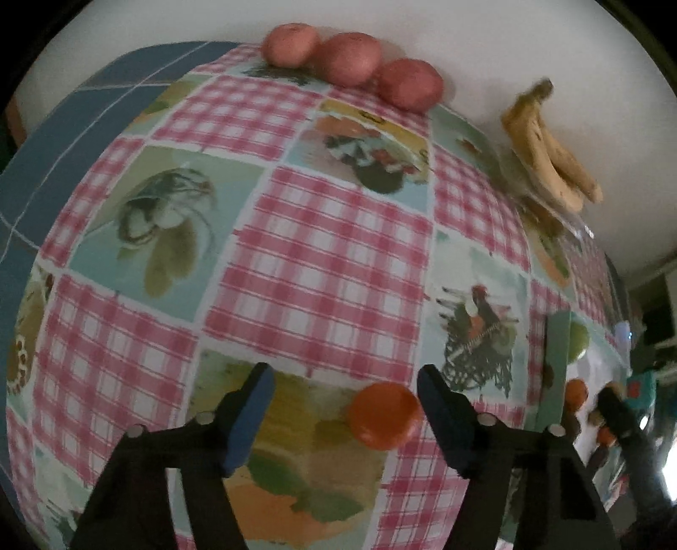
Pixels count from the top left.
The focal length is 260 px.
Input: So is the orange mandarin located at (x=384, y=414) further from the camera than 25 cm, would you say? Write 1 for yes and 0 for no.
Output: 0
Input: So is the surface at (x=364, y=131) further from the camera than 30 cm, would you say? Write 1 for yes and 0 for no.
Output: 0
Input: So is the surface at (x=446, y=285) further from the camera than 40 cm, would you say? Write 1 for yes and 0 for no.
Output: 0
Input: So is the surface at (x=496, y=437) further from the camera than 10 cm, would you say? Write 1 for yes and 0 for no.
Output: 0
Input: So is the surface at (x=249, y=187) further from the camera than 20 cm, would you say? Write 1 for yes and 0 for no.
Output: 0
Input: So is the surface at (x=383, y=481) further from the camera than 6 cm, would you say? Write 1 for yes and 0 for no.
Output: 1
